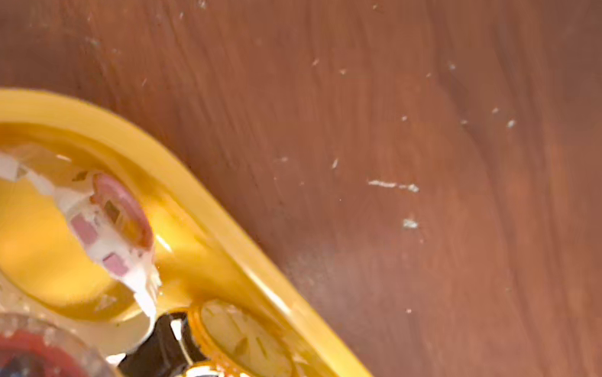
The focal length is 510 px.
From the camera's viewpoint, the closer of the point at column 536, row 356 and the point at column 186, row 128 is the point at column 186, row 128.
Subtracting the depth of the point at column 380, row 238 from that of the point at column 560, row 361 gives 4.3cm.
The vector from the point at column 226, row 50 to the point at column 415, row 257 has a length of 10.1cm.
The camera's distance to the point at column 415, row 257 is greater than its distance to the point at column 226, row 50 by 4.4cm.
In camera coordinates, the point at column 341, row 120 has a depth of 18.6cm.
